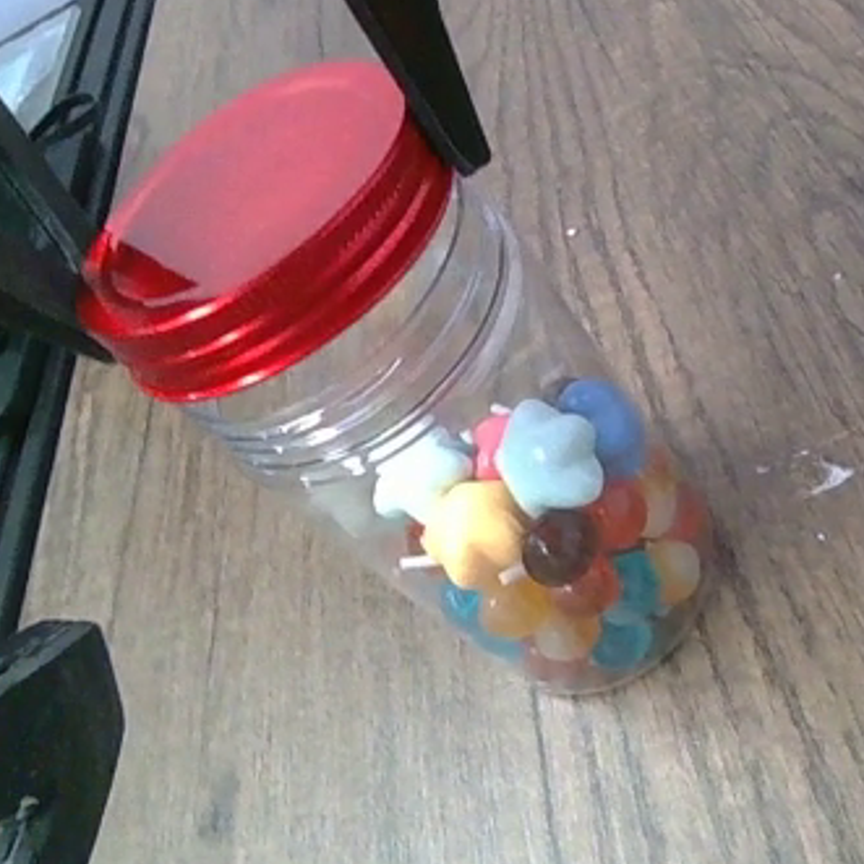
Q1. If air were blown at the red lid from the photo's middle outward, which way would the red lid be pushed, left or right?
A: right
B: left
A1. B

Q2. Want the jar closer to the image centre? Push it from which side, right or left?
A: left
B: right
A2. A

